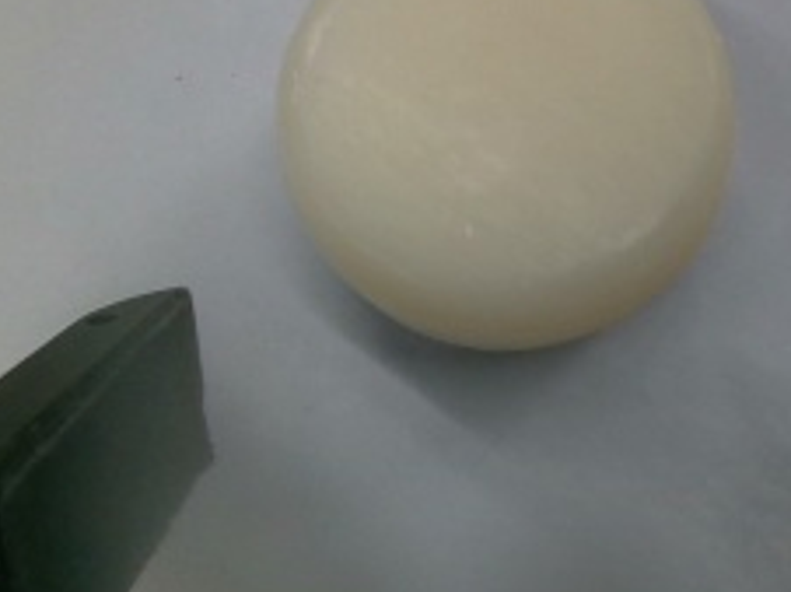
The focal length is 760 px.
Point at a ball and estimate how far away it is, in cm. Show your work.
Location: (509, 117)
Edges: (278, 126), (733, 126)
Apparent size = 733 - 278 = 455 px
Real size: about 6.3 cm
Distance = focal length * real size / apparent size = 760 * 6.3 / 455 = 10.5 cm
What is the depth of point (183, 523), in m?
0.125
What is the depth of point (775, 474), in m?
0.125
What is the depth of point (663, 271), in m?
0.104
